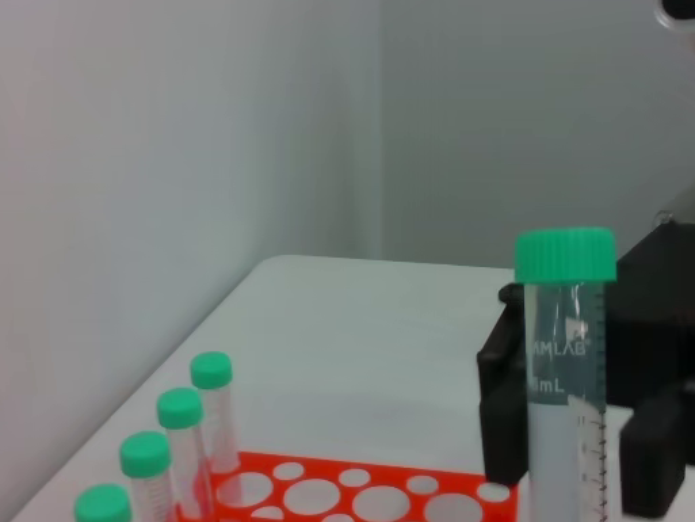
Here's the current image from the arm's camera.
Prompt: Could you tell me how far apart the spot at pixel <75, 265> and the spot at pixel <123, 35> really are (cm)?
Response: 15.8 centimetres

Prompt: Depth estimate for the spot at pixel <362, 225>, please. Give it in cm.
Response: 113.8 centimetres

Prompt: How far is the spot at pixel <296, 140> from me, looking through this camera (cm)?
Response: 87.6 centimetres

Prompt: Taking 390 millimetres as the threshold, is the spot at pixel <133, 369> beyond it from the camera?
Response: Yes

